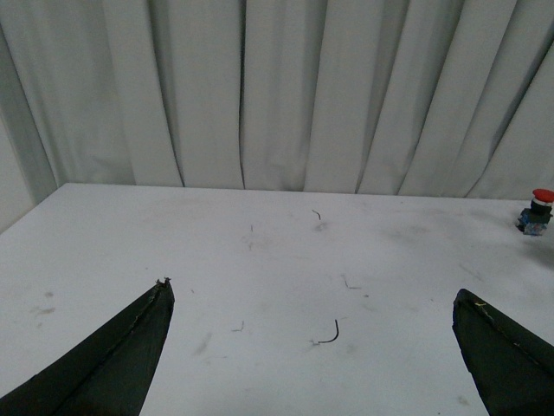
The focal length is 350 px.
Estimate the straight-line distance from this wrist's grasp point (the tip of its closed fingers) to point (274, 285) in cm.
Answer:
37.5

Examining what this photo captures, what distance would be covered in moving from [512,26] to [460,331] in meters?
0.592

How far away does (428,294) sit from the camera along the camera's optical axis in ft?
1.527

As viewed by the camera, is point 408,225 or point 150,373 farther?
point 408,225

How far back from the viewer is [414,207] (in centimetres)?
66.6

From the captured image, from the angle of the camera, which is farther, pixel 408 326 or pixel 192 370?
pixel 408 326

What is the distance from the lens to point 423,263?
0.523 m

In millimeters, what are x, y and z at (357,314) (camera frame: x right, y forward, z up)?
(100, 429, -126)

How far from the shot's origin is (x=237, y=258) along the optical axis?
516 millimetres

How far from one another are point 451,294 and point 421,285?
39 mm

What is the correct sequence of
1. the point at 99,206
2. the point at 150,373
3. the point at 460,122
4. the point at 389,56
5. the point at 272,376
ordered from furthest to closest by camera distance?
the point at 99,206, the point at 460,122, the point at 389,56, the point at 272,376, the point at 150,373

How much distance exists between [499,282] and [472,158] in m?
0.253

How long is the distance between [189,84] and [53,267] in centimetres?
34.6

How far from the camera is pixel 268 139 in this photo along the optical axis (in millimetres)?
625

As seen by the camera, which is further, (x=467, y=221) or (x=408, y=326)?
(x=467, y=221)

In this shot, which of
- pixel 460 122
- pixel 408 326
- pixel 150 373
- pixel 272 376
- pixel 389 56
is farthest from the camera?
pixel 460 122

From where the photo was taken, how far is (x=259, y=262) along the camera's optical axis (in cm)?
51.2

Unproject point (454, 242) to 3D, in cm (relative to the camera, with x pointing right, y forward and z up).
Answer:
(29.6, 57.2, -4.8)

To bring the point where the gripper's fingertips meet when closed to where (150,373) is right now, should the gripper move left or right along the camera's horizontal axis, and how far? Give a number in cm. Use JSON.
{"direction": "left", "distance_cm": 4.2}

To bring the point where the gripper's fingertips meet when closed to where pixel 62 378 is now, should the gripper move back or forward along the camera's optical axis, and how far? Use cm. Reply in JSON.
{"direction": "back", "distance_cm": 3.8}

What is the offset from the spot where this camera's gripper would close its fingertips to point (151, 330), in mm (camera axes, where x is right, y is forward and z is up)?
(-40, -16, -8)

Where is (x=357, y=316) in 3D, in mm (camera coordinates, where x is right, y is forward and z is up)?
(98, 426, -128)

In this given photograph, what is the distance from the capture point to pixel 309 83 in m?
0.568

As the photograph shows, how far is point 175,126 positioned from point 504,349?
0.619m

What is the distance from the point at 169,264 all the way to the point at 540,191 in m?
0.619

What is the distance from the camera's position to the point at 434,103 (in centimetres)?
56.9

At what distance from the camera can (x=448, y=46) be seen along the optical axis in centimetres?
53.8
